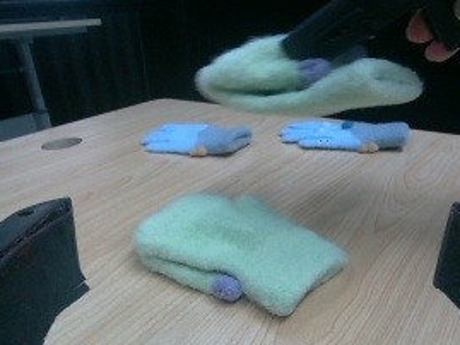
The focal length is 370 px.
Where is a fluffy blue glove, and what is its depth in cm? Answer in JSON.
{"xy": [195, 139], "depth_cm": 41.2}
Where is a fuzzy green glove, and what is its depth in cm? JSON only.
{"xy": [216, 241], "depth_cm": 20.9}
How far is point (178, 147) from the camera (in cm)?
40.1
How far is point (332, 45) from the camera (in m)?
0.189
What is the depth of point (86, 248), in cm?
24.6
